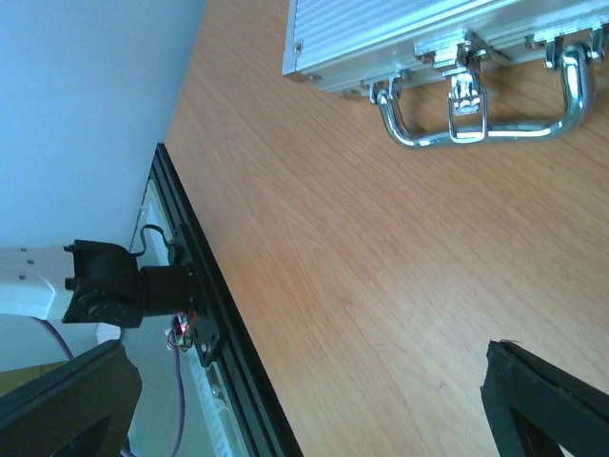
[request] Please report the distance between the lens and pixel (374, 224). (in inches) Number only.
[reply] 10.0
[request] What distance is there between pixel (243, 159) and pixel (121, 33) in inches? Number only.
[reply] 12.2
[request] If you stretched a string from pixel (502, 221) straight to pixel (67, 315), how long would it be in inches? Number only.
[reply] 15.9
